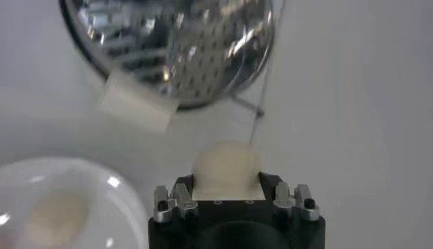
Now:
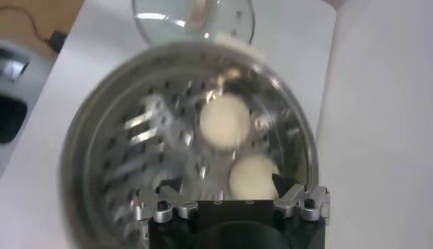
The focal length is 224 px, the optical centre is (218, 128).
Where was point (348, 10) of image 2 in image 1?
out of view
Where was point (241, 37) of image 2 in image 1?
out of view
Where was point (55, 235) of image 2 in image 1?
[9, 91]
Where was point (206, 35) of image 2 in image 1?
out of view
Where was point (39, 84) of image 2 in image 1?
out of view
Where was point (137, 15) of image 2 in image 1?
out of view
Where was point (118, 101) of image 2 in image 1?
out of view
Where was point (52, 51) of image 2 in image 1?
out of view
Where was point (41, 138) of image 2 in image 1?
out of view
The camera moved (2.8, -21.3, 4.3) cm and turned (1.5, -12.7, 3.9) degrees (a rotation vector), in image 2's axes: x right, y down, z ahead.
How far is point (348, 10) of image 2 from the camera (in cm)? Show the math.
Same point in image 1: out of view, so can't triangulate
Depth ≈ 60.6 cm
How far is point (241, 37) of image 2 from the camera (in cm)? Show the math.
Same point in image 1: out of view, so can't triangulate
Depth ≈ 53.3 cm
